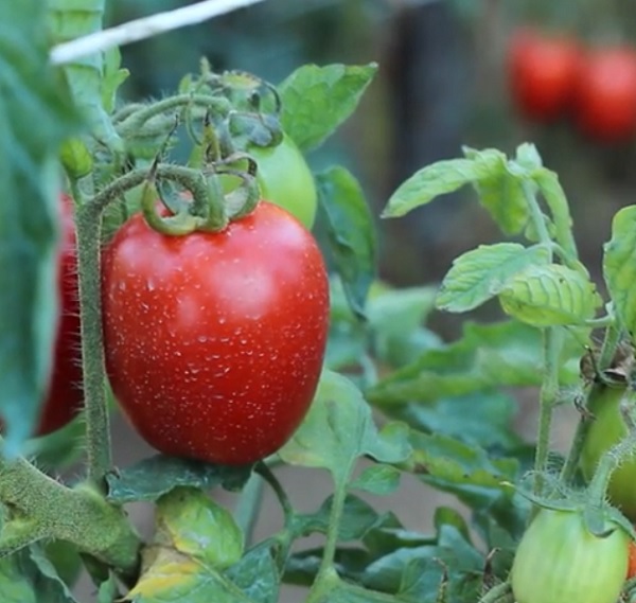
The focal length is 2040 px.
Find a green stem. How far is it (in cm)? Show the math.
Location: (92, 343)
Edges: (86, 204), (99, 485)
Size in the image = sqrt((99 - 86)^2 + (485 - 204)^2) = 281 px
Physical size: about 7.6 cm
Depth = focal length * physical size / size in the image = 2040 * 7.6 / 281 = 55.2 cm
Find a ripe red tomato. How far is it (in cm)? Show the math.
Location: (215, 333)
Edges: (200, 458), (232, 223)
Size in the image = sqrt((232 - 200)^2 + (458 - 223)^2) = 237 px
Physical size: about 6.4 cm
Depth = focal length * physical size / size in the image = 2040 * 6.4 / 237 = 55.1 cm
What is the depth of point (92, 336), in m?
0.553
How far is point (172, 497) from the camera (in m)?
0.570
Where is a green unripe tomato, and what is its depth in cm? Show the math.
Location: (286, 179)
Edges: (267, 147), (313, 225)
Size in the image = sqrt((313 - 267)^2 + (225 - 147)^2) = 91 px
Physical size: about 2.6 cm
Depth = focal length * physical size / size in the image = 2040 * 2.6 / 91 = 58.3 cm
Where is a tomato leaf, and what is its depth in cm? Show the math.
Location: (476, 366)
Edges: (366, 393), (584, 342)
Size in the image = sqrt((584 - 366)^2 + (393 - 342)^2) = 224 px
Physical size: about 7.7 cm
Depth = focal length * physical size / size in the image = 2040 * 7.7 / 224 = 70.1 cm
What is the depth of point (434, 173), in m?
0.587
